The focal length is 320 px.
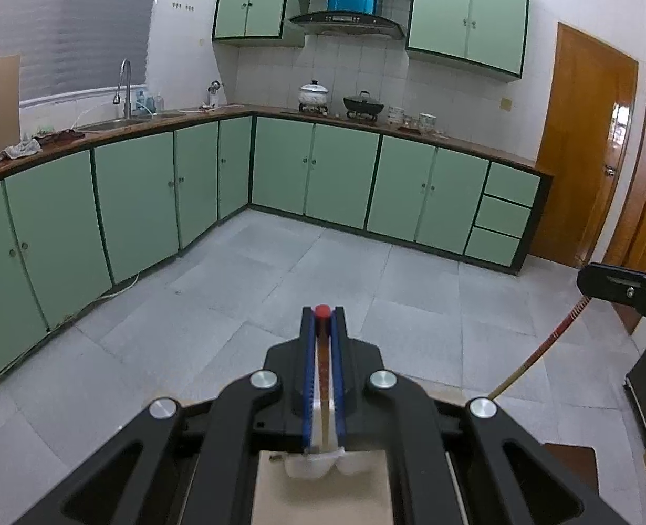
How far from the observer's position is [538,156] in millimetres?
2078

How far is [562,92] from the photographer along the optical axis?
175.3 cm

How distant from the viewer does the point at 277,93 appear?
2.53 meters

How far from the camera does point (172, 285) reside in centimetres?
154.3

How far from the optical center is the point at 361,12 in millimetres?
1637

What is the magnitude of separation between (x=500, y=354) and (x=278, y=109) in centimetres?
220.9

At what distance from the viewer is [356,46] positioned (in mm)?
2156

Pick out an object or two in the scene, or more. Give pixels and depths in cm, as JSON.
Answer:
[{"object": "grey tiled floor", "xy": [372, 274], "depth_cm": 191.0}, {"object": "bench cabinets", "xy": [136, 189], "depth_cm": 132.7}]

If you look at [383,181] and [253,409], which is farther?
[383,181]

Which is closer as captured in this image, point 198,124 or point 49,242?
point 49,242

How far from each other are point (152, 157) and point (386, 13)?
80.76 inches

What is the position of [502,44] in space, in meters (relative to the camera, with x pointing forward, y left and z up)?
(1.463, -1.154, 1.355)

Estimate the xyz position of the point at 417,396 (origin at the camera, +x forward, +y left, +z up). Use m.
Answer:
(0.074, -0.023, -0.034)

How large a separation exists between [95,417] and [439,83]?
112.87 inches

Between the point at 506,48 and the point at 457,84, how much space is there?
0.60 m

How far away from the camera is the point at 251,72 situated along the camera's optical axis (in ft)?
8.21

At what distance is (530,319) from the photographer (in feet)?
5.34
